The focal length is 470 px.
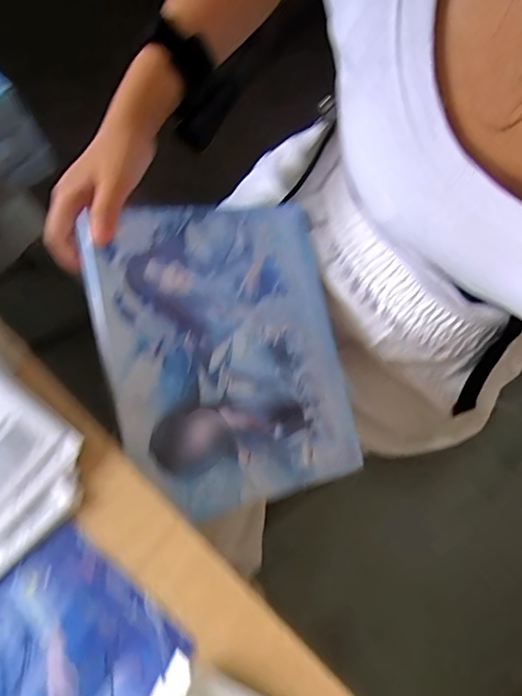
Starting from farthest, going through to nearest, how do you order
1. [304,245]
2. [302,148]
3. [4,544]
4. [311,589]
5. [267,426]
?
1. [311,589]
2. [302,148]
3. [304,245]
4. [267,426]
5. [4,544]

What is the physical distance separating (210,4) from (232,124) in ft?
0.342

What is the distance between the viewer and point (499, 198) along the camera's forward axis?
23.5 cm

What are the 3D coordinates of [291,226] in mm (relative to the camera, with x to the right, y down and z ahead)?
(27, -110, 421)

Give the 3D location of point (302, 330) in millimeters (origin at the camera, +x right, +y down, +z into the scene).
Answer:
(35, -15, 403)

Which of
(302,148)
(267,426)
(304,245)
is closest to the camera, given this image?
(267,426)

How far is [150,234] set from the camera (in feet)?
1.181

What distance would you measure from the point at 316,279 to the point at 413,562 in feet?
2.322

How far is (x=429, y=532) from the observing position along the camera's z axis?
924 mm

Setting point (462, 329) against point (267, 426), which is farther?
point (462, 329)

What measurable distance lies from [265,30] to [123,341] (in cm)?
29.4

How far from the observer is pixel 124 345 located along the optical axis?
1.121 feet

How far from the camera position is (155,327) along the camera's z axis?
354 millimetres

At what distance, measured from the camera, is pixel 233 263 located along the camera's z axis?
38.9 centimetres

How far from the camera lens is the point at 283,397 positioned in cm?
38.6

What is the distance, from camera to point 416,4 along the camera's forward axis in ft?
0.637

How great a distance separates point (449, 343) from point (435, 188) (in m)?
0.216

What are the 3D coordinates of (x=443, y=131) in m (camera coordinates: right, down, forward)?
(0.088, -0.105, 0.227)

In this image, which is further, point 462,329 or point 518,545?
point 518,545

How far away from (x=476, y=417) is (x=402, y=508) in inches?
19.45

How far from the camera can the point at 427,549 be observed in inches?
35.90

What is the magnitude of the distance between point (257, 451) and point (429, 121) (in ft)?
0.824

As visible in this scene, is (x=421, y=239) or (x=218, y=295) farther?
(x=218, y=295)
